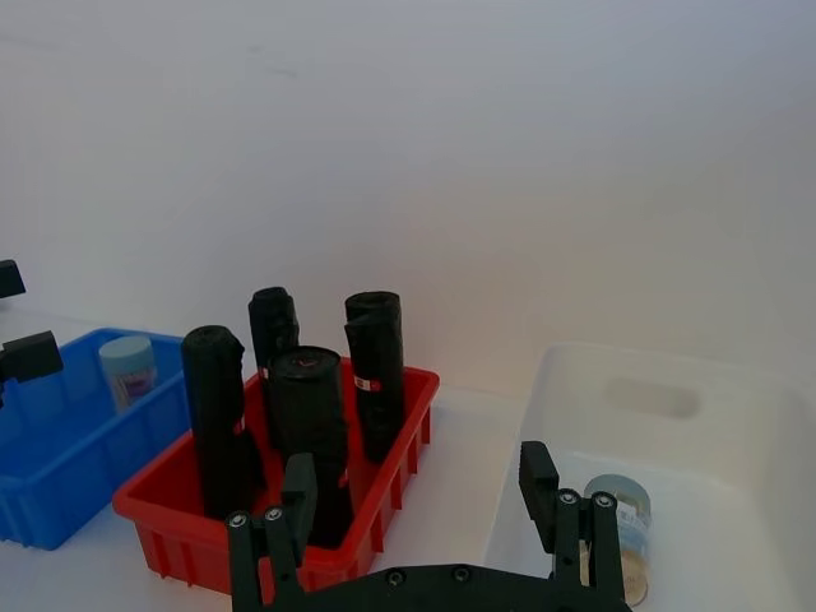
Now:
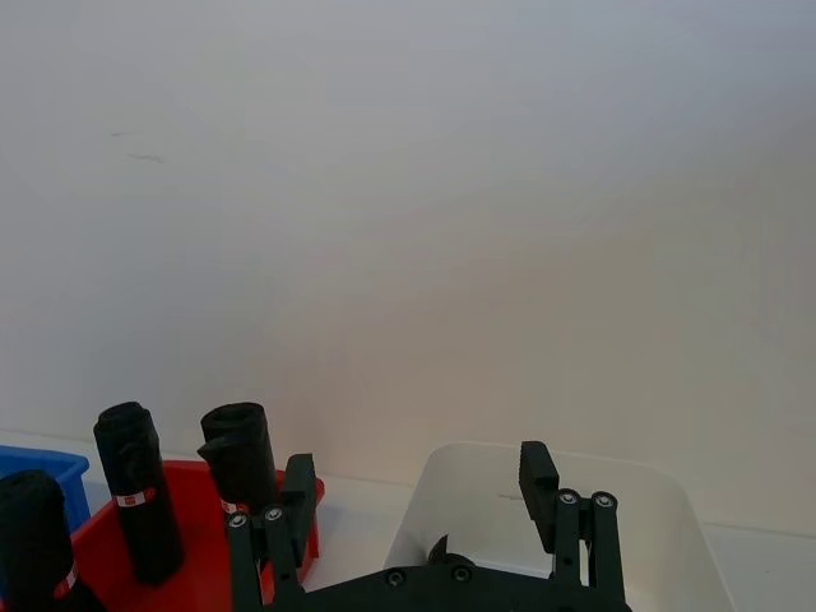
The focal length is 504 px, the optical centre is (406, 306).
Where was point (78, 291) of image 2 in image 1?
[207, 201]
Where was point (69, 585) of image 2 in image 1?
[242, 427]
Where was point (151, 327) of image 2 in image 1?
[272, 235]
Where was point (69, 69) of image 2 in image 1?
out of view
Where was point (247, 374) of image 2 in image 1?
[360, 282]
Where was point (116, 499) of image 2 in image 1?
[263, 371]
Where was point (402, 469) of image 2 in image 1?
[501, 378]
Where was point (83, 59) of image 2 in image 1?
out of view
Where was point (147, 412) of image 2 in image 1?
[290, 298]
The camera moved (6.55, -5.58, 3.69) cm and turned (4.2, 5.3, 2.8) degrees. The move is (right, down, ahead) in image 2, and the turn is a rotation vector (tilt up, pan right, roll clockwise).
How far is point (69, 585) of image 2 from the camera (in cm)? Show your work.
In image 1: (242, 427)
Lens distortion: small
Without the rotation = (242, 427) rotated by (-4.2, -5.3, -2.8) degrees = (192, 482)
Shift in x = 192 - 69 = 123 px
Pixels from centre = 192 - 406 = -214 px
Depth = (focal length * move right - pixels from centre * move ahead) / shift = (504 * 6.55 - (-214) * 3.69) / 123 = (3301.2 - (-789.66)) / 123 = 4090.86 / 123 = 33.3 cm
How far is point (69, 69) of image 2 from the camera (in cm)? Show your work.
In image 1: out of view, so can't triangulate
Depth by eye: about 48.6 cm
